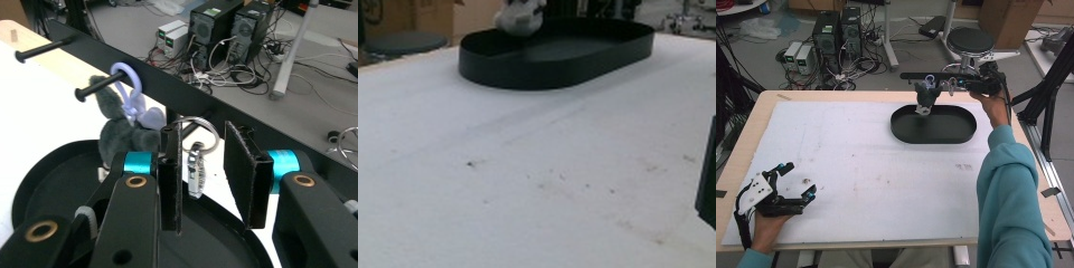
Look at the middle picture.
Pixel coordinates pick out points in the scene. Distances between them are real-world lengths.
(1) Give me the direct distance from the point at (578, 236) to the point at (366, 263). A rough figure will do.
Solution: 10 cm
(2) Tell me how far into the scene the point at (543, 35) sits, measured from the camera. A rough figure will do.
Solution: 61 cm
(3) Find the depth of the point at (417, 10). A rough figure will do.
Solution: 211 cm
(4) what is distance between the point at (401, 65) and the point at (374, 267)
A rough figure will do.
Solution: 34 cm
